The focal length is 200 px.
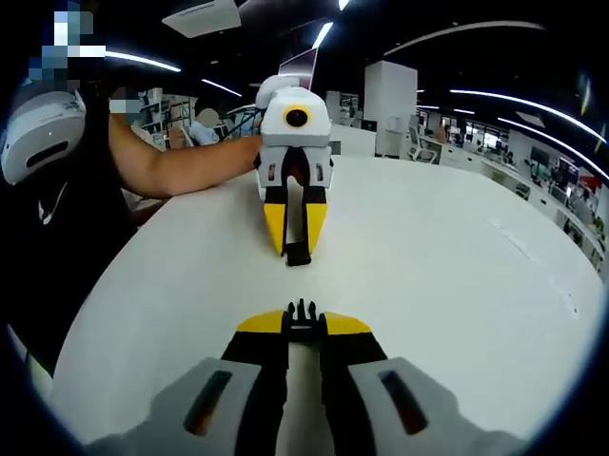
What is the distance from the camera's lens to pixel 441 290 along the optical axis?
5.48 inches

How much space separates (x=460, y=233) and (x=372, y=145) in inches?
77.40

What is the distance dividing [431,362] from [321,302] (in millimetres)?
93

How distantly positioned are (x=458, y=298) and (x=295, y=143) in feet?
0.689

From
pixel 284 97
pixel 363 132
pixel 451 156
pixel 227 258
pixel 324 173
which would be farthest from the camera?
pixel 451 156

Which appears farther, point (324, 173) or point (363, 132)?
point (363, 132)

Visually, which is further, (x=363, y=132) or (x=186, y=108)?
(x=186, y=108)

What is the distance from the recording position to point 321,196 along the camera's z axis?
20.0 centimetres

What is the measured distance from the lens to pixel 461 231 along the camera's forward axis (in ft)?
0.724

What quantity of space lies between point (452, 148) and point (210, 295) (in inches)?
118.58

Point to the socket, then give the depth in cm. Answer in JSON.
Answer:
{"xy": [299, 254], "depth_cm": 18.0}

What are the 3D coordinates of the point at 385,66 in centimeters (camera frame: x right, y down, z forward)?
(186.5, -358.2, 317.1)

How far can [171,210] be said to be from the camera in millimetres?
270

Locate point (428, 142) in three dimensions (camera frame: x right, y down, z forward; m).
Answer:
(2.006, -1.321, 2.552)

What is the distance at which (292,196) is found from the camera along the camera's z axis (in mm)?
305

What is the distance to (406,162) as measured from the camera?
0.587 metres

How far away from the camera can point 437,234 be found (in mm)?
216

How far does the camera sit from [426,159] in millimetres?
2573
